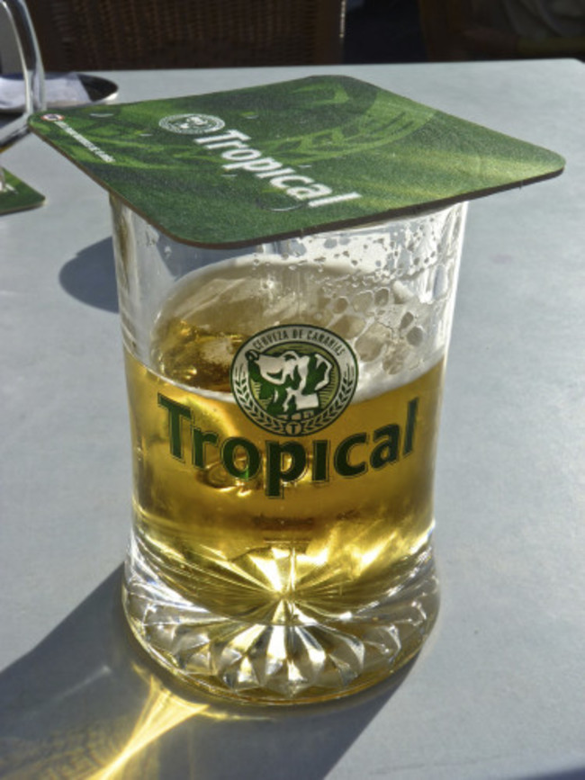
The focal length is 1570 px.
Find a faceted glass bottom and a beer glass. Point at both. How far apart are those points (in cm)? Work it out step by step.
Faceted glass bottom: pixel (282, 645), depth ≈ 39.1 cm
Beer glass: pixel (283, 452), depth ≈ 36.2 cm
Offset in the image plane ≈ 4.9 cm
Depth offset = 39.1 − 36.2 = 2.9 cm
Total distance = √(offset in the image plane² + depth offset²) = √(4.9² + 2.9²) = 5.7 cm
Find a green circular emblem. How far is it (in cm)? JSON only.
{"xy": [293, 379], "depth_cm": 35.2}
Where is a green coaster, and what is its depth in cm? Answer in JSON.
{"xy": [286, 158], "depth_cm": 36.6}
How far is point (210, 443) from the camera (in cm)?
36.6
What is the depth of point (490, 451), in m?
0.49
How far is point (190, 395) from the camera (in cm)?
36.8
